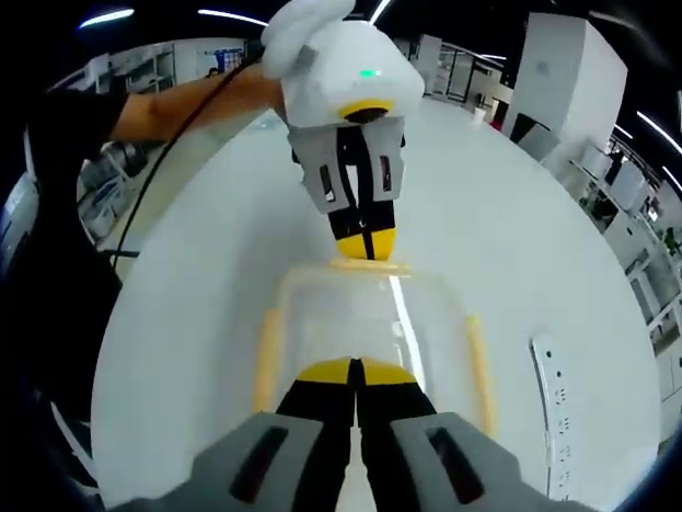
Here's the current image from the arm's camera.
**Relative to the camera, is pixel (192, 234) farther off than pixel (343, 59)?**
yes

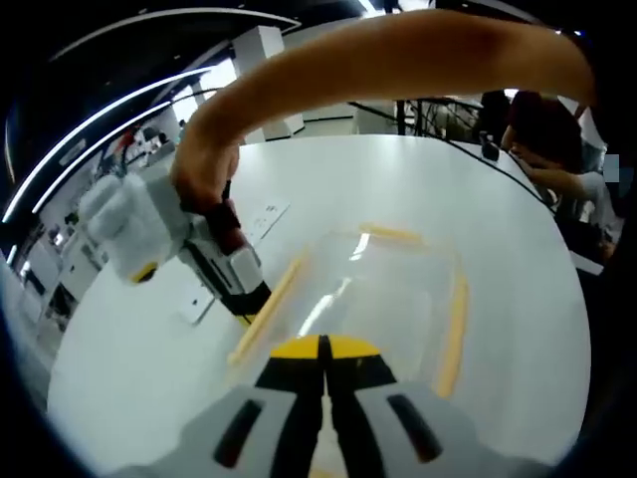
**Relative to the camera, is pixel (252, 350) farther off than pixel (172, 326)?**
no

